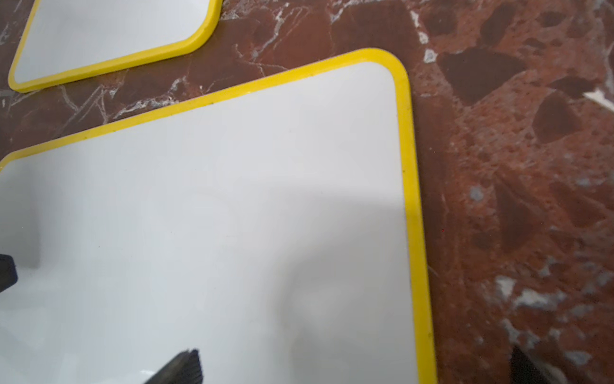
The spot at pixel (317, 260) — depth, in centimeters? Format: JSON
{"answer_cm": 13.0}
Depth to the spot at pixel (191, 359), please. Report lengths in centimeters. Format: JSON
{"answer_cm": 9.8}
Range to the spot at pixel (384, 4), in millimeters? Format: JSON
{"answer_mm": 145}
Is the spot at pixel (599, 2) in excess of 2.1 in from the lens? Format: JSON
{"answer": true}
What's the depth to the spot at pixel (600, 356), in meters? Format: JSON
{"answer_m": 0.081}
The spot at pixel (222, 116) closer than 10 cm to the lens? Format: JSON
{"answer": false}
